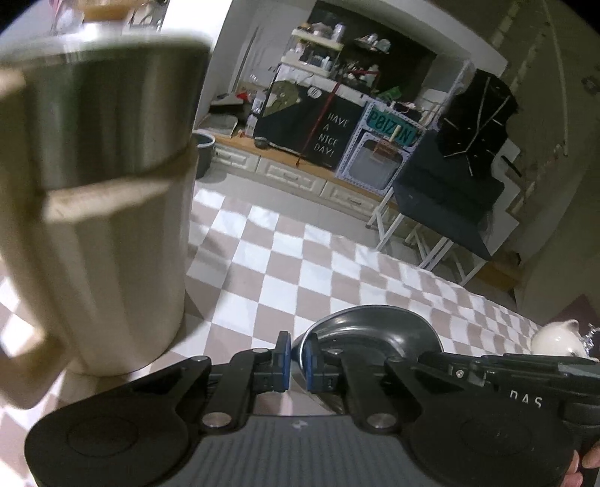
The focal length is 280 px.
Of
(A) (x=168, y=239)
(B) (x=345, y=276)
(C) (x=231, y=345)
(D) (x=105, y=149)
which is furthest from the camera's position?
(B) (x=345, y=276)

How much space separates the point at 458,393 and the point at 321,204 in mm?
1954

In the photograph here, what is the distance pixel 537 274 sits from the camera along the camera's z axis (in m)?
2.032

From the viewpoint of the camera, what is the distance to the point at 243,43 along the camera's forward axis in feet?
4.829

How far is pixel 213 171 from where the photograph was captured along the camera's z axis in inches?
70.03

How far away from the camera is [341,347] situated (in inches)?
7.59

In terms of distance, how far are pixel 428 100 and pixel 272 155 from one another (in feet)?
3.770

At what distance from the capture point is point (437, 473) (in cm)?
3.9

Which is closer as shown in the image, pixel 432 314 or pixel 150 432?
pixel 150 432

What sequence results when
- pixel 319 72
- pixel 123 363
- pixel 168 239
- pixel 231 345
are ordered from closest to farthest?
pixel 168 239, pixel 123 363, pixel 231 345, pixel 319 72

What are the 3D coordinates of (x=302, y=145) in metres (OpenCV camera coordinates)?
(0.022, -0.843, 1.716)

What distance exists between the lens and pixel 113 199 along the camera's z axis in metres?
0.091

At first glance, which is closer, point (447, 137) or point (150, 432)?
point (150, 432)

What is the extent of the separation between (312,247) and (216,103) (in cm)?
184.7

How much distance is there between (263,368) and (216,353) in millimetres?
135

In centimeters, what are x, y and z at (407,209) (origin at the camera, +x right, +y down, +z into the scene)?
(62.6, -36.7, 150.1)

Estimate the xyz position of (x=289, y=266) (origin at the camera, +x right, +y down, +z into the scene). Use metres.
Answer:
(-0.010, -0.008, 0.323)

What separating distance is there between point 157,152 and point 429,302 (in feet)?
1.252

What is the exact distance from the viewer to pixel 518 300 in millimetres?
2180

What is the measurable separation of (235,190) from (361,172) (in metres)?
0.835

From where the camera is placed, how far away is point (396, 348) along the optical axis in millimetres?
197

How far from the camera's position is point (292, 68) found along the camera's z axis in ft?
4.521

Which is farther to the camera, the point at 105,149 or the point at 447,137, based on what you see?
the point at 447,137
